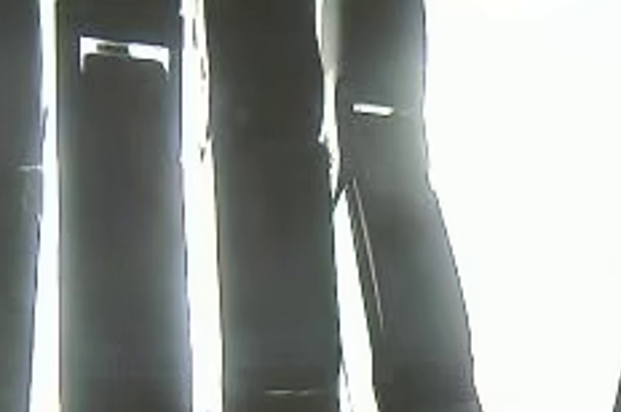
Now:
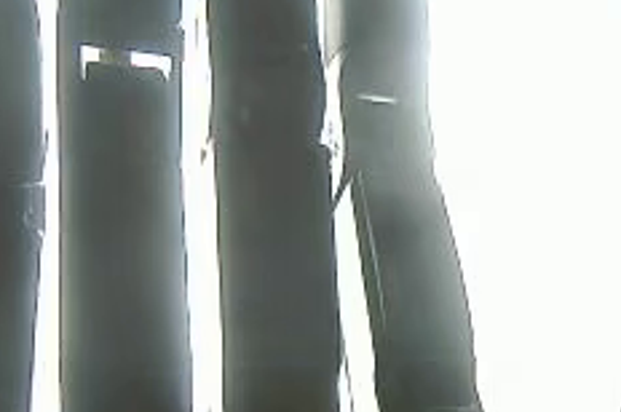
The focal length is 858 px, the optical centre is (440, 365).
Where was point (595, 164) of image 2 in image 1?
[513, 374]
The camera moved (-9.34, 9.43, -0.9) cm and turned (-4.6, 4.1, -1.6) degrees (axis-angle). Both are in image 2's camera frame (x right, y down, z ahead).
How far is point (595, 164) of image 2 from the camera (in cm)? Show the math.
In image 1: (513, 374)
Lens distortion: small
Without the rotation = (513, 374) rotated by (4.6, -4.1, 1.6) degrees = (452, 306)
Shift in x = 452 - 595 = -143 px
Pixels from centre = 452 - 440 = 12 px
Depth = (focal length × move right - pixels from centre × move ahead) / shift = (858 × (-9.34) - 12 × (-0.9)) / (-143) = (-8013.72 - (-10.8)) / (-143) = -8002.92 / (-143) = 56.0 cm
